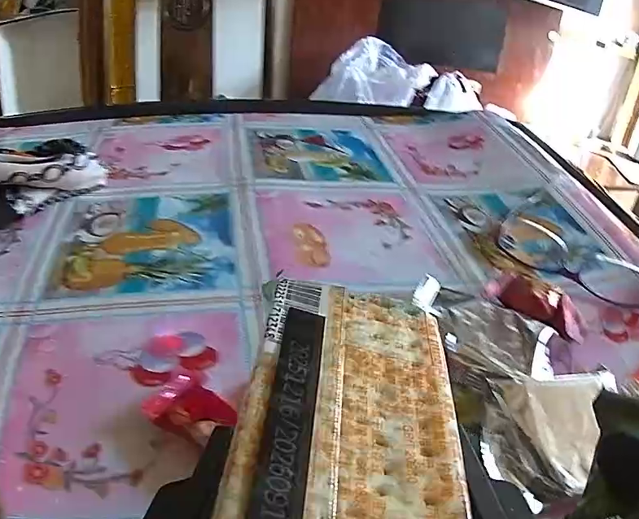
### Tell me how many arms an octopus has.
Eight arms

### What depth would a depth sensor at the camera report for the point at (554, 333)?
0.268 m

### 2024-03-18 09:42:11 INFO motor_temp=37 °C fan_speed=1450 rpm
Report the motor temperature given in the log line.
37 °C

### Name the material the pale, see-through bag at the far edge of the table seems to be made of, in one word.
Plastic

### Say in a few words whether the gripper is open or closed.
Open, around the cracker pack

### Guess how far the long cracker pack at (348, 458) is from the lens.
0.085 m

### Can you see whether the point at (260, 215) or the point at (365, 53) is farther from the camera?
The point at (365, 53)

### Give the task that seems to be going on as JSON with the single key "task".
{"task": "picking up or holding a pack of crackers at a table"}

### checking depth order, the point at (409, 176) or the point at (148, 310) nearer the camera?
The point at (148, 310)

